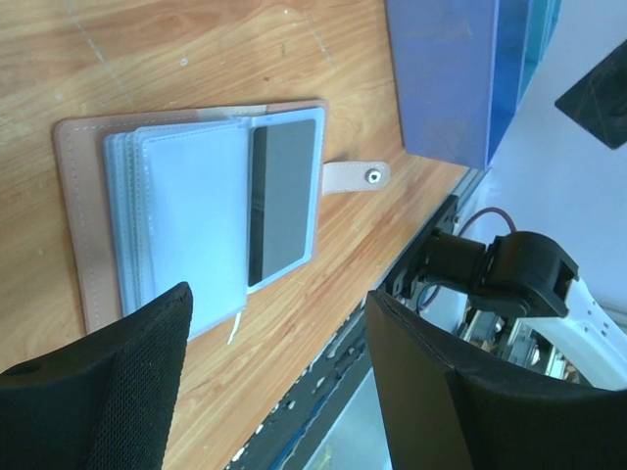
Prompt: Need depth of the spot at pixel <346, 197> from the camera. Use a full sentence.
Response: As far as I can tell, the spot at pixel <346, 197> is 31.6 centimeters from the camera.

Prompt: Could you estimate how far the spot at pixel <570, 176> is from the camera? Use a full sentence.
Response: The spot at pixel <570, 176> appears at a camera distance of 68.7 centimeters.

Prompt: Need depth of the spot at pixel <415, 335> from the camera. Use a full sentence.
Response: The camera is separated from the spot at pixel <415, 335> by 10.0 centimeters.

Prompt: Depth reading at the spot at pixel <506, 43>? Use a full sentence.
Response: From the lens, the spot at pixel <506, 43> is about 32.8 centimeters away.

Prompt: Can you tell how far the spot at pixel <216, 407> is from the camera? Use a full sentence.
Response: The distance between the camera and the spot at pixel <216, 407> comes out to 25.0 centimeters.

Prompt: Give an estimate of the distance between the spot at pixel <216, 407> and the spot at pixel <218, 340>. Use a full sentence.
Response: The spot at pixel <218, 340> lies at a distance from the spot at pixel <216, 407> of about 4.8 centimeters.

